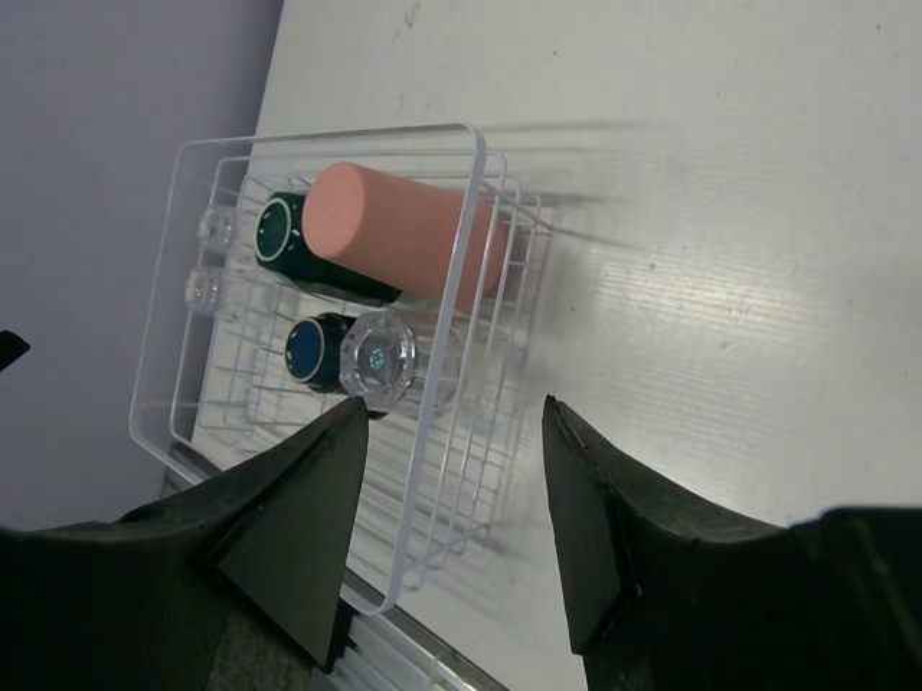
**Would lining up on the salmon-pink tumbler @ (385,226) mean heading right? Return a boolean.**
false

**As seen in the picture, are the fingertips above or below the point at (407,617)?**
above

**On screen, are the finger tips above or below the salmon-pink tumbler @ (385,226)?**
below

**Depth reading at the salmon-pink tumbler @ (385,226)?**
34.4 centimetres

